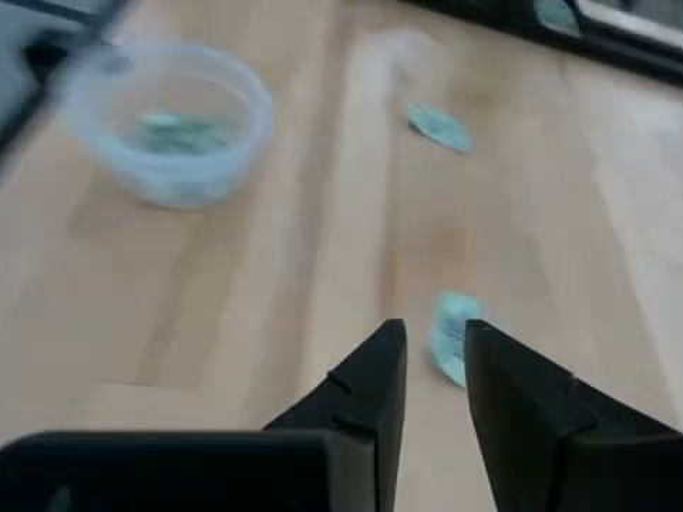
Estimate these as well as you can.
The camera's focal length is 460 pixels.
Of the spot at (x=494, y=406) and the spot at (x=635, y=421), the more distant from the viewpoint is the spot at (x=494, y=406).
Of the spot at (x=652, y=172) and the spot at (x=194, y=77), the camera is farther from the spot at (x=652, y=172).
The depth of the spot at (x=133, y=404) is 8.6 in.
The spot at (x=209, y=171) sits 10.5 in from the camera.
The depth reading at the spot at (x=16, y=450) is 1.5 in.
